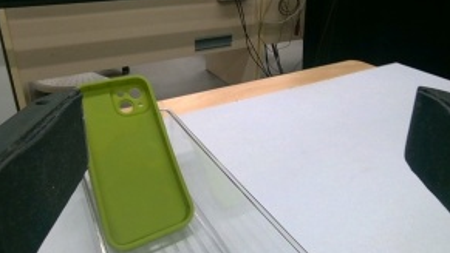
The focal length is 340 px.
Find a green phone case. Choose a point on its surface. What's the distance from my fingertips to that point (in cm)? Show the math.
Where the fingertips would meet: at (241, 98), depth: about 11.2 cm
Green phone case: at (146, 207), depth: about 28.3 cm
Ahead = object depth - fingertip depth = 28.3 - 11.2 = 17.1 cm
Right of the fingertips: about -6.5 cm
Down from the fingertips: about 10.3 cm
Straight-line distance = sqrt(ahead^2 + right^2 + down^2) = sqrt(17.1^2 + (-6.5)^2 + 10.3^2) = 21.0 cm
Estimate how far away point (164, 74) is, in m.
2.32
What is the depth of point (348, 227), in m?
0.29
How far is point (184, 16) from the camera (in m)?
1.59
